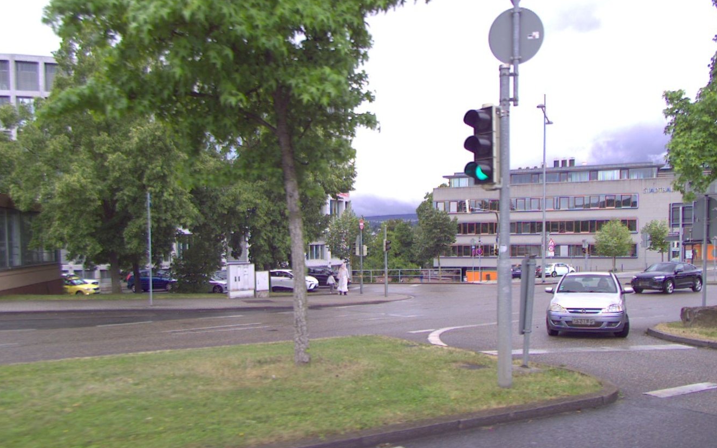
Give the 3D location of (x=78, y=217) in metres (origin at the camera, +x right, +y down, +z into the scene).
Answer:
(-10.16, -0.21, 19.38)

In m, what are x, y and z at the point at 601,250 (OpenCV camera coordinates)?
(27.78, 2.96, 61.04)

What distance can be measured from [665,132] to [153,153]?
1631 centimetres

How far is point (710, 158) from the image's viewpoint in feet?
37.6

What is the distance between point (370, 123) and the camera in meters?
6.50

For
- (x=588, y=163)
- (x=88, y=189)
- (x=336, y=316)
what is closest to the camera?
(x=336, y=316)

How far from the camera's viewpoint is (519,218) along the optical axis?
77.4 metres

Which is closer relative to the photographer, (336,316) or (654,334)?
(654,334)

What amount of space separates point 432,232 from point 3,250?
29403mm

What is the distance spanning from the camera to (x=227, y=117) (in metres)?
6.14

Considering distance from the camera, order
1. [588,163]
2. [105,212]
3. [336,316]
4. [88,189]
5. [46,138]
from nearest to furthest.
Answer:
[336,316] < [88,189] < [46,138] < [105,212] < [588,163]

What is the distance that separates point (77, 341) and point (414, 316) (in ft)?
30.1

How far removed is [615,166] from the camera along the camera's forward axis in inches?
2951

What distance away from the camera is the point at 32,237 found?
20.9 metres

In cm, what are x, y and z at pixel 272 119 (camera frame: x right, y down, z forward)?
(-107, -124, 671)

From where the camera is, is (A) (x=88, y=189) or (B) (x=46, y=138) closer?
(A) (x=88, y=189)

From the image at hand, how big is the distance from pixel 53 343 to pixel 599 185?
7495 cm

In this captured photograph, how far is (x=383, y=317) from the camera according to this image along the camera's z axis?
1558 centimetres

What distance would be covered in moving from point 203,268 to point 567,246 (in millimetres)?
59350

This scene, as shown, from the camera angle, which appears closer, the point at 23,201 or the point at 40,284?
the point at 23,201

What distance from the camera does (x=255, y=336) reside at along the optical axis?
11.5m

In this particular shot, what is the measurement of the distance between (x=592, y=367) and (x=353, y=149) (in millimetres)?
4614

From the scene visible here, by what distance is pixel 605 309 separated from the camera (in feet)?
36.8
